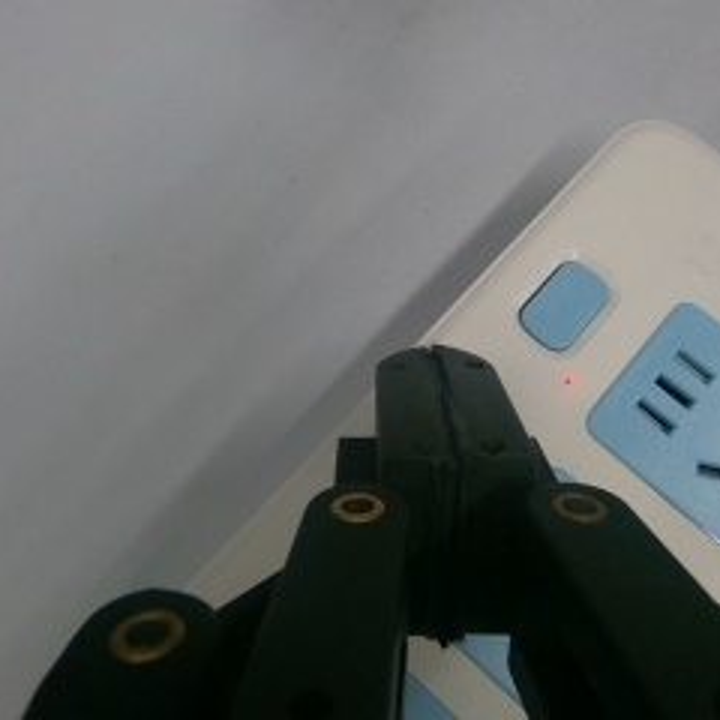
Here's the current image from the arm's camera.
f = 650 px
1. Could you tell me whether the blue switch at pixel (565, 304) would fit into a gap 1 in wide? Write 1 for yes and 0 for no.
1
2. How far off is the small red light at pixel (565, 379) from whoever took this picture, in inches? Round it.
5 in
